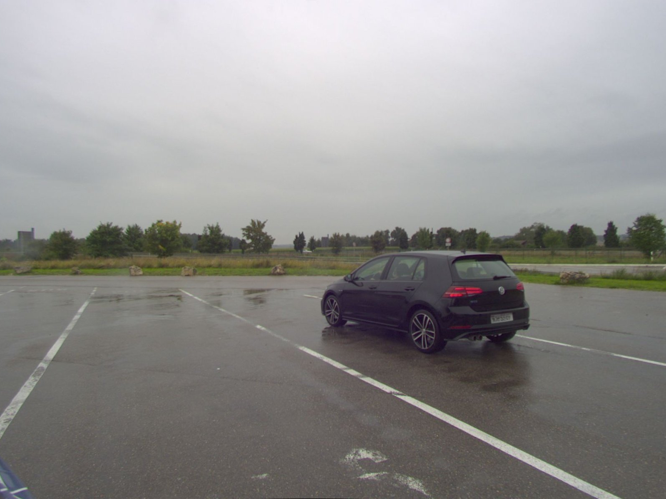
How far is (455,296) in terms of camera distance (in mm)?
5567

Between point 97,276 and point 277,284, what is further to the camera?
point 97,276

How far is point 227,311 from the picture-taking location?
1100cm

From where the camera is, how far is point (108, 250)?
72984 millimetres

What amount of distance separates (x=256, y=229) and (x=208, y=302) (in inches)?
2577

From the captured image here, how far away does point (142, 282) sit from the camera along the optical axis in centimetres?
2366

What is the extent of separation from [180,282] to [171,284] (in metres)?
1.59

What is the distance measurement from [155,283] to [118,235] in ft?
190

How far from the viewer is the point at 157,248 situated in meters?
60.3

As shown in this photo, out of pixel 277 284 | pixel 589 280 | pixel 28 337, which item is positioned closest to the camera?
pixel 28 337

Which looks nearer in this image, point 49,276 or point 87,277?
point 87,277

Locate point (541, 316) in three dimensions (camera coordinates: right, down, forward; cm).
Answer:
(280, 87, 573)

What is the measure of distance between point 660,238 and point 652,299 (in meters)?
39.8

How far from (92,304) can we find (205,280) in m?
11.0

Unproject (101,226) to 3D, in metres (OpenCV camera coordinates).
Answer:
(-42.50, -4.18, 74.39)

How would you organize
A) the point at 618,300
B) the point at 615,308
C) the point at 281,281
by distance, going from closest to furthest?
the point at 615,308
the point at 618,300
the point at 281,281

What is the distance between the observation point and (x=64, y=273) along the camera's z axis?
31023 mm

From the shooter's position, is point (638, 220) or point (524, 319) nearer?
point (524, 319)

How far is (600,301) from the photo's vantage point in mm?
10731

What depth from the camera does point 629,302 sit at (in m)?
10.5

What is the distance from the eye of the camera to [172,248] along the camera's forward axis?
203 ft

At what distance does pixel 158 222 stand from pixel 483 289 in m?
62.9

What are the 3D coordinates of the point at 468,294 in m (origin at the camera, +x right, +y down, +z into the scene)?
(1.75, 0.56, 5.48)
